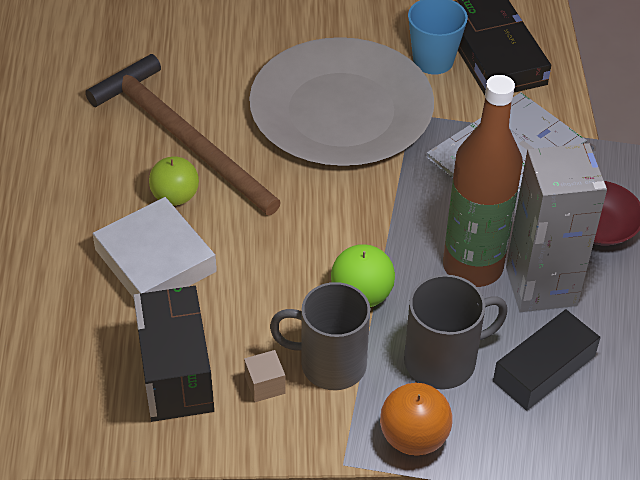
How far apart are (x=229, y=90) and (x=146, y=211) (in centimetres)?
27.3

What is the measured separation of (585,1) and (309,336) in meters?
2.166

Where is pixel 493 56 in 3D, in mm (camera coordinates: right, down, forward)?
(240, -254, 1867)

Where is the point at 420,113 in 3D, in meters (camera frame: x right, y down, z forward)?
(0.136, -0.171, 1.823)

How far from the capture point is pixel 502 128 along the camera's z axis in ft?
4.847

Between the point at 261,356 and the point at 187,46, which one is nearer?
the point at 261,356

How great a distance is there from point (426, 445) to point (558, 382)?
0.195 meters

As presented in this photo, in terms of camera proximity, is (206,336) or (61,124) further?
(61,124)

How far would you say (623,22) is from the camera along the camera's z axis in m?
3.372

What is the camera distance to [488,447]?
1503mm

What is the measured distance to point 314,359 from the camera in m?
1.518

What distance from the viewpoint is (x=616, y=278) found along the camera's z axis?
65.45 inches

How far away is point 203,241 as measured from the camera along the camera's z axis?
1.650 metres

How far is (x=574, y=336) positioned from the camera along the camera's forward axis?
1555 millimetres

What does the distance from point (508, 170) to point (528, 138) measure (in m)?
0.310

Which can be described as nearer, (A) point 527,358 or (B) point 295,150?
(A) point 527,358

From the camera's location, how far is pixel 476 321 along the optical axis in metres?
1.541
